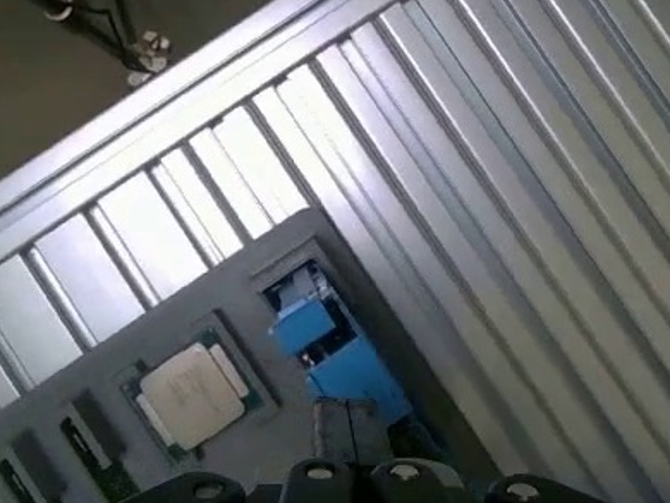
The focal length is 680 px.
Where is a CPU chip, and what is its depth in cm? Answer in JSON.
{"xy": [193, 393], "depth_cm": 32.4}
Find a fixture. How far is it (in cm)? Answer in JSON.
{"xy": [35, 445], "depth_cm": 33.1}
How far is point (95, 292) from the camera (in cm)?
35.0
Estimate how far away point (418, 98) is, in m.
0.354
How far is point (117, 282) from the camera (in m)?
0.350
